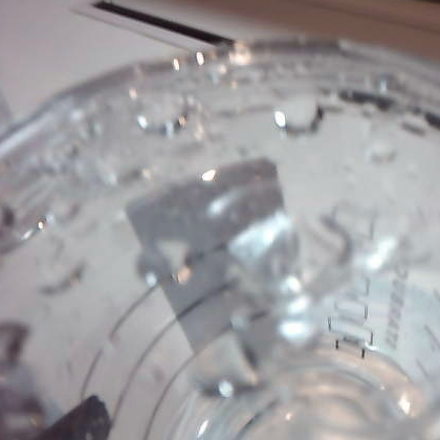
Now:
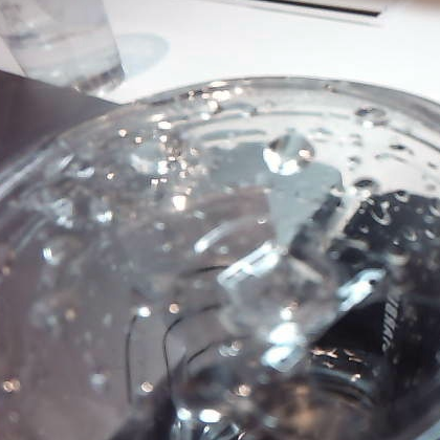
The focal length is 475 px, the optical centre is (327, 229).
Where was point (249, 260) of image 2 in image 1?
out of view
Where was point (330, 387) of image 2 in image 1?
moved
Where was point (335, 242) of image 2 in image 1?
out of view
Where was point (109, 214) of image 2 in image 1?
out of view
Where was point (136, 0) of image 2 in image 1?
[119, 49]
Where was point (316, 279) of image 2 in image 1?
out of view
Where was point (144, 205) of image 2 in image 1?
out of view
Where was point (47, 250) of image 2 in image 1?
out of view
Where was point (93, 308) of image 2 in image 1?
out of view
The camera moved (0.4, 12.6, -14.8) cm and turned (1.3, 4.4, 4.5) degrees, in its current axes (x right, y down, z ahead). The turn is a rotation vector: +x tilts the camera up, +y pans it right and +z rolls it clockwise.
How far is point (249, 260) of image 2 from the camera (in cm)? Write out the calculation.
In image 1: out of view, so can't triangulate
Depth by eye ≈ 20.5 cm
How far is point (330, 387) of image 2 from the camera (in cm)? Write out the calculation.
In image 1: it moved, so can't triangulate
Depth by eye ≈ 16.3 cm
